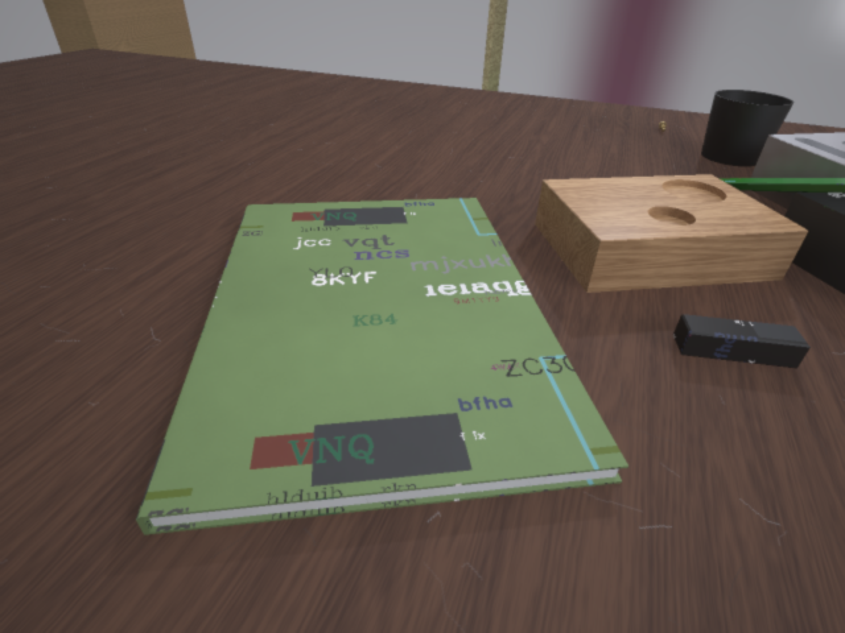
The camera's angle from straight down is 54°.
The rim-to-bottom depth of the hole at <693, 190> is 0.004 meters.
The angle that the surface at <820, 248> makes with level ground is 90°.
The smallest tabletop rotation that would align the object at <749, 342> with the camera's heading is 82°.
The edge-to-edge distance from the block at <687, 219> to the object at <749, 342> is 0.042 meters.
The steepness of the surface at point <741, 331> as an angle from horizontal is 2°.
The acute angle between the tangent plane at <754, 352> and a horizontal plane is 90°.
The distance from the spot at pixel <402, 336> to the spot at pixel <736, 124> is 0.393 meters.
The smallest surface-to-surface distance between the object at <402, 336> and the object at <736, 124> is 0.260 meters.
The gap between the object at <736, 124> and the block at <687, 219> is 0.138 meters.
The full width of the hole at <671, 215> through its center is 0.026 meters.
